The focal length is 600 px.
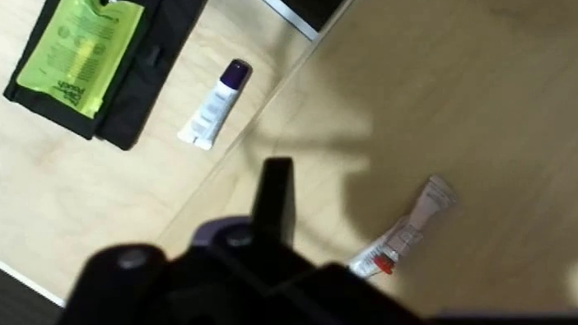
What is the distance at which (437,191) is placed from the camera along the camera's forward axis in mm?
445

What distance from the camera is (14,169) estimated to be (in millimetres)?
541

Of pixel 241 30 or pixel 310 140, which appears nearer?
pixel 310 140

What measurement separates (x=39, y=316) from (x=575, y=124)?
1.30m

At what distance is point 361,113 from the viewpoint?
0.43 meters

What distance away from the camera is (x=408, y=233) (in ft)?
1.45

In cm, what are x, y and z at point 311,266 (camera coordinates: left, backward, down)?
(-0.4, -10.4, 1.8)

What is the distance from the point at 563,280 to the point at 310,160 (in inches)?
9.06

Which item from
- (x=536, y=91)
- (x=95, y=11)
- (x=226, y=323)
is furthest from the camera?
(x=95, y=11)

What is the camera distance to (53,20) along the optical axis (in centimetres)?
46.8

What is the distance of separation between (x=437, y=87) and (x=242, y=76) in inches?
6.30

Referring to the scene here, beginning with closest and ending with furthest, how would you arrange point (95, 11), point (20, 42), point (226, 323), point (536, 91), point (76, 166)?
point (226, 323)
point (536, 91)
point (95, 11)
point (20, 42)
point (76, 166)

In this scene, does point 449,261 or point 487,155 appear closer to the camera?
point 487,155

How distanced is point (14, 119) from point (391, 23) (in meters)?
0.32

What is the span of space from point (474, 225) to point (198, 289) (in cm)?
38.4

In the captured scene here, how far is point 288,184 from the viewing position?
0.466 ft

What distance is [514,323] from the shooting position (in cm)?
9.5

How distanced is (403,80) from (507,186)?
0.387 feet

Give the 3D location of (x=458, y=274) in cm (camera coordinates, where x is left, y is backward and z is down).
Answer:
(-13.5, -47.9, 8.9)

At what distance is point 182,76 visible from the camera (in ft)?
1.66

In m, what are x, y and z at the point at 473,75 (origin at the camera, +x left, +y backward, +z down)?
(-0.132, -0.421, -0.063)

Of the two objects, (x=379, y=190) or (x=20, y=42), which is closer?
(x=379, y=190)

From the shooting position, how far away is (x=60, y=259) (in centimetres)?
57.2
